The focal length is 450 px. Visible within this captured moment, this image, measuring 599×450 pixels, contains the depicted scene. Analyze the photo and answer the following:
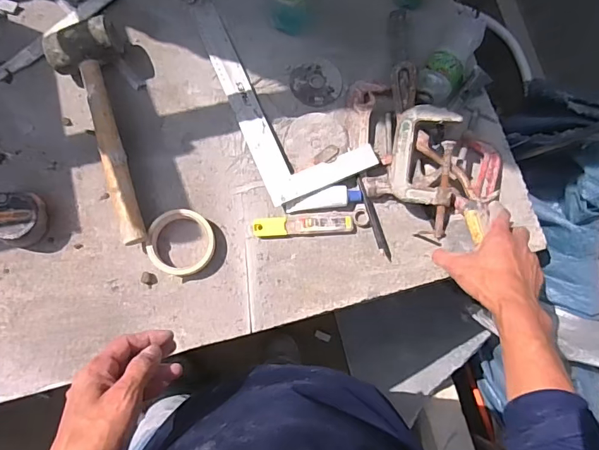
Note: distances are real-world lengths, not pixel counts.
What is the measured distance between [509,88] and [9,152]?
1338 mm

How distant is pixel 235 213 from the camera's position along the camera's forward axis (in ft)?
2.219

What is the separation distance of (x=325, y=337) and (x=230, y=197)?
0.863m

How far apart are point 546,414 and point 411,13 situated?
0.623m

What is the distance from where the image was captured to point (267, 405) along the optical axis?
0.404 m

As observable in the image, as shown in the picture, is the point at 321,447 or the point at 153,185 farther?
the point at 153,185

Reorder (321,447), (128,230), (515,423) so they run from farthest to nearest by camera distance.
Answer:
(128,230) > (515,423) > (321,447)

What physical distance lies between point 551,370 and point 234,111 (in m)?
0.535

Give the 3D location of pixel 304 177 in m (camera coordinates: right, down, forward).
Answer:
(0.008, -0.071, 0.672)

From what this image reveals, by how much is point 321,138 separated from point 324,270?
20.6 centimetres

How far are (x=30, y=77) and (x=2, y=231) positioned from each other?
0.826ft

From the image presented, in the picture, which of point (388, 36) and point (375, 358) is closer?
point (388, 36)

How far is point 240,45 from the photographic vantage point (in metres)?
0.723

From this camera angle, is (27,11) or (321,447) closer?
(321,447)

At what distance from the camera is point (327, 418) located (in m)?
0.384

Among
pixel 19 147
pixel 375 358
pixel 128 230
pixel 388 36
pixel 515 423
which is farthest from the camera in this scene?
pixel 375 358

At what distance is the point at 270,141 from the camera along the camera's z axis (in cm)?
68.3

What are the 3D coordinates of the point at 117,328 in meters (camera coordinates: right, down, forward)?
(-0.256, 0.146, 0.630)

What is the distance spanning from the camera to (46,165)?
0.671m

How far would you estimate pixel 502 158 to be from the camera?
2.354 ft

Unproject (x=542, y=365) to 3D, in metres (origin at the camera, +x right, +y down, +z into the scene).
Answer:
(0.236, 0.136, 0.436)

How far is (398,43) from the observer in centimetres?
74.3

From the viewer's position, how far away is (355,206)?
68.0cm
